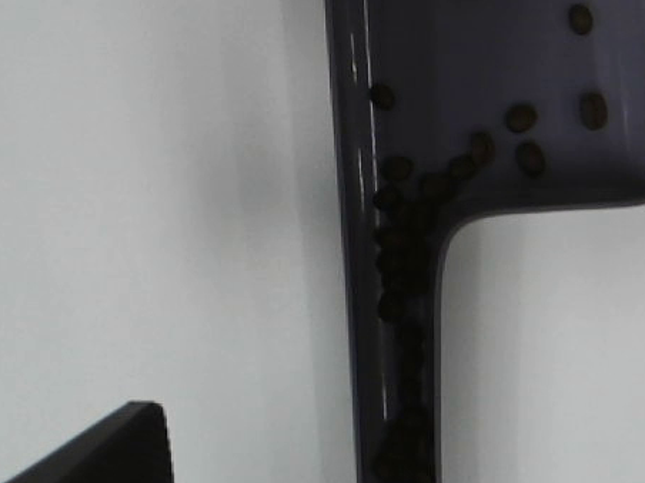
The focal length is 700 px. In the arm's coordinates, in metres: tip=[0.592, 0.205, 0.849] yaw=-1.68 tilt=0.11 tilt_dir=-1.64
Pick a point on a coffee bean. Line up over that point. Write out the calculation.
Coffee bean: at (528, 156)
Going straight down, the gripper lands at: (381, 237)
Error right in the image ≈ 0.046 m
Error up in the image ≈ 0.026 m
Image right, in the arm's axes = (cos(yaw), sin(yaw)) = (cos(-1.68), sin(-1.68)) = (-0.109, -0.994)
Image up, in the arm's axes = (-sin(yaw), cos(yaw)) = (0.994, -0.109)
Move = error right · image right + error up · image up = 0.046 · (-0.109, -0.994) + 0.026 · (0.994, -0.109) = (0.021, -0.049) m
Target = tip + move = (0.592, 0.205) + (0.021, -0.049) = (0.613, 0.156) m
Length of the move = √(0.021² + (-0.049)²) = 0.053 m
Lined up before moving (within 0.02 m)? 0.053 ≥ 0.02, so no
